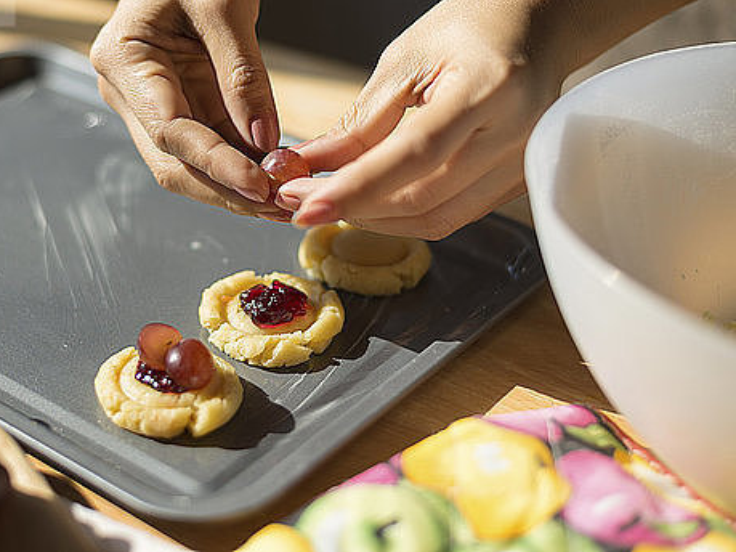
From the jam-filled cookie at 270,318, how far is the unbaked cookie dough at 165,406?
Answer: around 2.9 inches
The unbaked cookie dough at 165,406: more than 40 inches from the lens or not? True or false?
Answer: false
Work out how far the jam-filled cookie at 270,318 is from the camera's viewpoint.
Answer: around 25.6 inches
